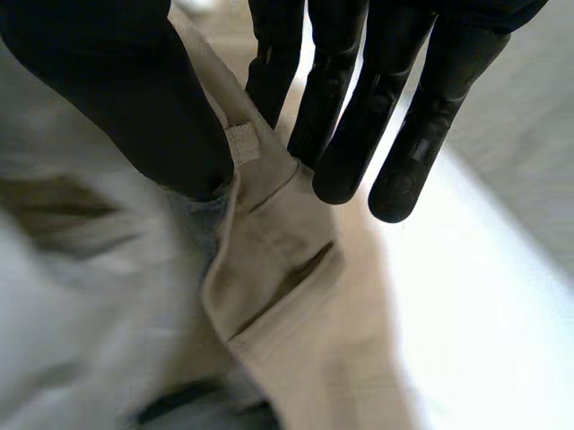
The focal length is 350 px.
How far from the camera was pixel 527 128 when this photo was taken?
0.626 meters

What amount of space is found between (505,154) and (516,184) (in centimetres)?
6.0

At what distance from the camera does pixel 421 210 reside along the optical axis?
1.356 feet

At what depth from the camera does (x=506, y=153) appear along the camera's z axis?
0.654m

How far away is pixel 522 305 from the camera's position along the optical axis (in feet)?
1.308

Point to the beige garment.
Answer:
(269, 260)

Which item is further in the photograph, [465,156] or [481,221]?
[465,156]

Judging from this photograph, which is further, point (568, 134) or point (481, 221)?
point (568, 134)

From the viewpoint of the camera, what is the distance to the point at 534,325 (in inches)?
15.14

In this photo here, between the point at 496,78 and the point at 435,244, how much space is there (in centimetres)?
46.1

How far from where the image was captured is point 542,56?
1.977 feet

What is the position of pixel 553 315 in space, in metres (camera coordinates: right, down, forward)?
(0.331, 0.127, 0.429)

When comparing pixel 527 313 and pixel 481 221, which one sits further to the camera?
pixel 481 221

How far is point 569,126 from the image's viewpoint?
1.913 ft

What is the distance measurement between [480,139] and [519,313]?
0.413m

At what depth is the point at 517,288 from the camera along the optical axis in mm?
420

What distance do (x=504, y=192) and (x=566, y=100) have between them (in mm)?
176

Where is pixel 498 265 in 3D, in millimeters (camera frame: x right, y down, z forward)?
(264, 66, 433)
